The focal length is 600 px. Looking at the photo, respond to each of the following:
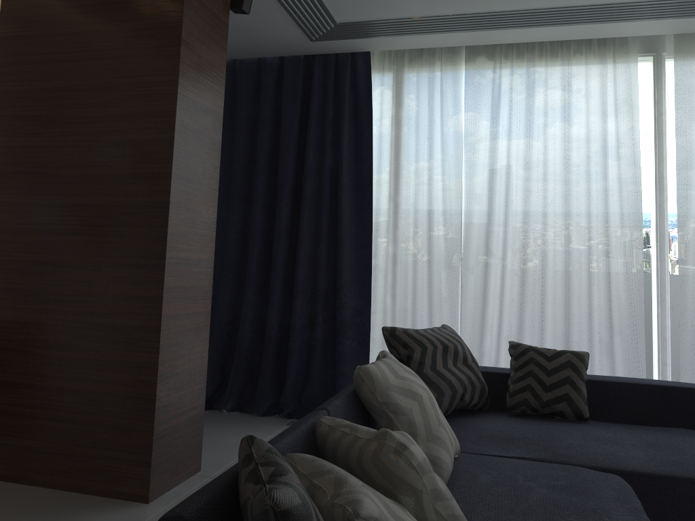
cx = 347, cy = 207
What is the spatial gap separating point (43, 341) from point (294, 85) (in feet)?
7.92

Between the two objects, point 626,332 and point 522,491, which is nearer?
point 522,491

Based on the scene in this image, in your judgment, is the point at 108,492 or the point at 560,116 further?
the point at 560,116

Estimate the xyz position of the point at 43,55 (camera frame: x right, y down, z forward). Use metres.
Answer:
(-1.49, -0.74, 2.94)

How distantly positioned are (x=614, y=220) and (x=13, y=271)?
3.42 meters

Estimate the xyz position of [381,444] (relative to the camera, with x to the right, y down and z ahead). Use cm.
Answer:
(8, 54, 137)

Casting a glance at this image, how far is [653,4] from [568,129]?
0.87 meters

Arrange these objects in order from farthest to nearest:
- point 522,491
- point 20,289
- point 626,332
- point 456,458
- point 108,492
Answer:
point 626,332, point 20,289, point 108,492, point 456,458, point 522,491

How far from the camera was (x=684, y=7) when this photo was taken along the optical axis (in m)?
3.33

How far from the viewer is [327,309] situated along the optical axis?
4.16 metres

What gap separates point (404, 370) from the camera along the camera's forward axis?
87.2 inches

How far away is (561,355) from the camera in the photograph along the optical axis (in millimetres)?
3126

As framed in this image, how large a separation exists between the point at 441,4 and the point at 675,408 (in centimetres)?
247

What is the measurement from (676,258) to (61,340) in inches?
141

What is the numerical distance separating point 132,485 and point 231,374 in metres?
1.63

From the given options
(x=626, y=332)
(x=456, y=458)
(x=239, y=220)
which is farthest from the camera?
(x=239, y=220)

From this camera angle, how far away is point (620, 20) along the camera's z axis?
3.54 metres

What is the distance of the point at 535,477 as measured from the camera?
6.86 feet

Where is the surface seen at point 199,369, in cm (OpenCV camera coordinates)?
(-73, 80, 294)

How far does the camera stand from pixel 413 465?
1317 mm

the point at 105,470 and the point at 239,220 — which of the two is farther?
the point at 239,220

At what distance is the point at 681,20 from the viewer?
11.6ft

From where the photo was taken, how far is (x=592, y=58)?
3943mm
